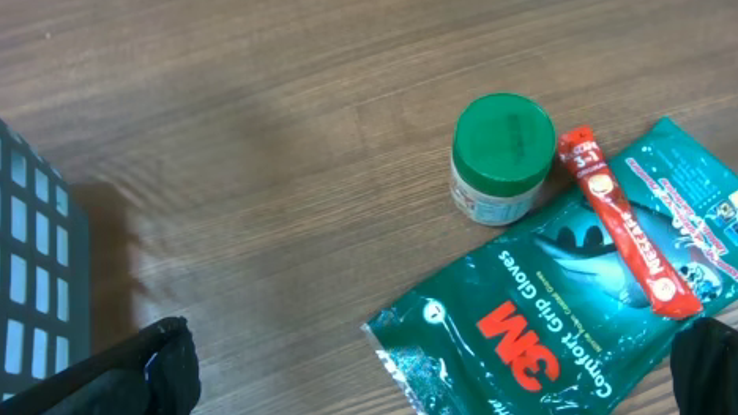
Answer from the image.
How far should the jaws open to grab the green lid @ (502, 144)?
6.4 centimetres
